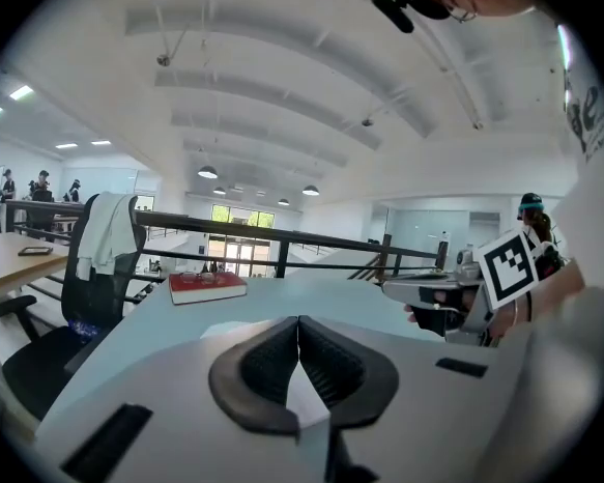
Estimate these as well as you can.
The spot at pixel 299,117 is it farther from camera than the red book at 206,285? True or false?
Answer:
true
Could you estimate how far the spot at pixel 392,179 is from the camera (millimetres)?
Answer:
about 3585 mm
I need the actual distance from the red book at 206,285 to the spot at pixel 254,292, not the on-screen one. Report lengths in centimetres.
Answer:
about 19.9 cm
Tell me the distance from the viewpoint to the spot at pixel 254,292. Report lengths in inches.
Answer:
about 24.4 in
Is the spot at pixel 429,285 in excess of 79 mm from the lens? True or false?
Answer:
true
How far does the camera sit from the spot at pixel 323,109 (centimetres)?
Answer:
about 287.6 cm
